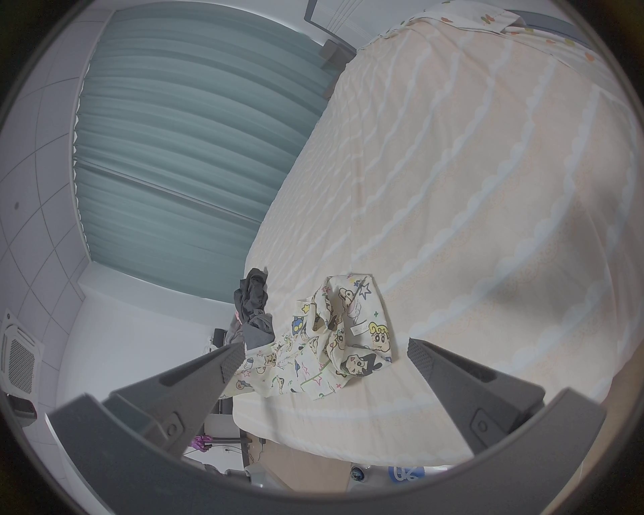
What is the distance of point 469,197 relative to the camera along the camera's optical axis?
15.9 centimetres

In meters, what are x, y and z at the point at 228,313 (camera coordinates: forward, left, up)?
(2.465, 1.455, -0.872)

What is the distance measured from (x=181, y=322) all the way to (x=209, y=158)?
2198 mm

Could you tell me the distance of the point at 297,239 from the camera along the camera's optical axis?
593 millimetres

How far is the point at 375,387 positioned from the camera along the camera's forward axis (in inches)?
7.67

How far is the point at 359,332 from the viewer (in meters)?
0.243

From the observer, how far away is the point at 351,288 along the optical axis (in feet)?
0.898

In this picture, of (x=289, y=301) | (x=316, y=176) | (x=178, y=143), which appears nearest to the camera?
(x=289, y=301)

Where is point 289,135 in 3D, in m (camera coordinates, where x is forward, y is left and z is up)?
(1.273, 0.273, 1.030)

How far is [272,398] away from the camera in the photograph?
1.389 feet

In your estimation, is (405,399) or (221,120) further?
(221,120)

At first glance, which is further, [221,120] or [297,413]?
[221,120]

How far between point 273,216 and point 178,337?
2345 mm

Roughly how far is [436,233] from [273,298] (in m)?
0.585

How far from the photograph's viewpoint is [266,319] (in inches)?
23.08

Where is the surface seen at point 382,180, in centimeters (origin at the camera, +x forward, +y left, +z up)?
(29.8, -11.3, 14.3)

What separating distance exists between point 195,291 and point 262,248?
6.378 feet

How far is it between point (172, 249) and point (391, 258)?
7.784ft

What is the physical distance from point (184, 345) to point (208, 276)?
108.6 cm

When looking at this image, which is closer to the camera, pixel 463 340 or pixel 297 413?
pixel 463 340

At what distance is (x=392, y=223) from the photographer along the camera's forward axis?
258mm

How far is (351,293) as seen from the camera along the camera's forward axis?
27.2 cm

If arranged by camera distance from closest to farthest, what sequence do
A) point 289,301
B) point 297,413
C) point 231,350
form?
point 231,350 → point 297,413 → point 289,301
